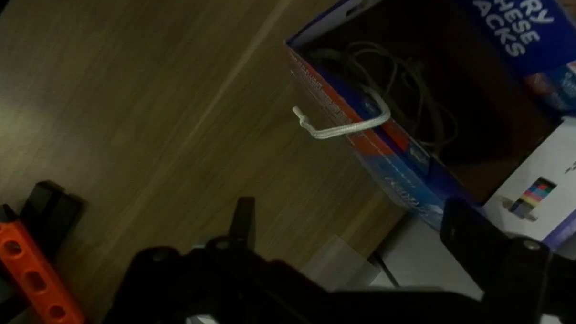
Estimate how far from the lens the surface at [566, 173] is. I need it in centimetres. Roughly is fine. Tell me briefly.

The surface at [566, 173] appears at a camera distance of 33 cm.

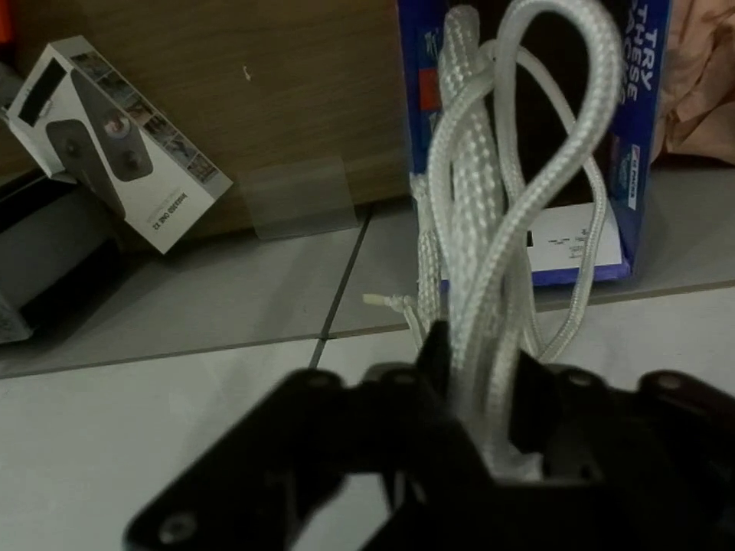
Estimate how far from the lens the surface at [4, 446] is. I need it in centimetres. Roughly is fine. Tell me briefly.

The surface at [4, 446] appears at a camera distance of 46 cm.

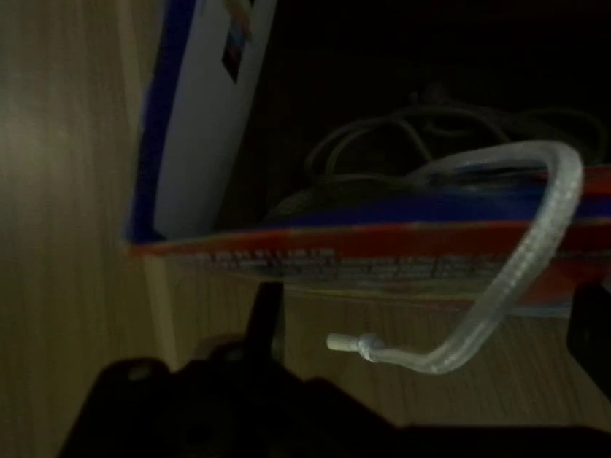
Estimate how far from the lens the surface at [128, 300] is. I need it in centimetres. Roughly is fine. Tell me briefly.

The surface at [128, 300] appears at a camera distance of 32 cm.

